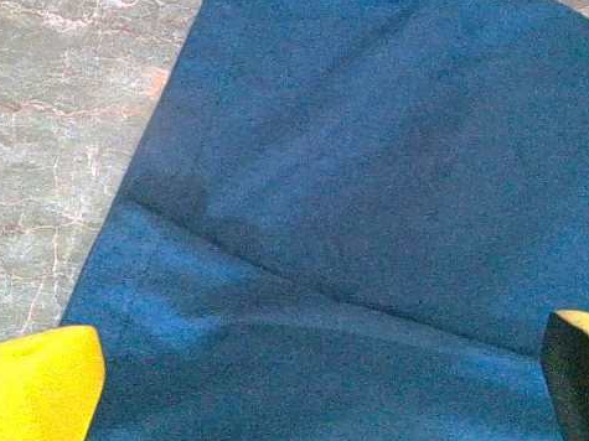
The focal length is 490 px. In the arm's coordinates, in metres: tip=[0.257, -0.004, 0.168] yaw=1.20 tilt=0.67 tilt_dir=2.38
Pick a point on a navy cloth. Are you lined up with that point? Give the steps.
Navy cloth: at (420, 170)
Spot straight below the gripper: (233, 275)
Gap right in the image ≈ 0.105 m
Gap up in the image ≈ 0.056 m
Image right, in the arm's axes = (cos(yaw), sin(yaw)) = (cos(1.20), sin(1.20)) = (0.362, 0.932)
Image up, in the arm's axes = (-sin(yaw), cos(yaw)) = (-0.932, 0.362)
Move = gap right × image right + gap up × image up = 0.105 × (0.362, 0.932) + 0.056 × (-0.932, 0.362) = (-0.014, 0.118) m
Goal = tip + move = (0.257, -0.004) + (-0.014, 0.118) = (0.243, 0.114) m
Distance to move = √((-0.014)² + 0.118²) = 0.119 m
Lined up (within 0.02 m)? 0.119 ≥ 0.02, so no
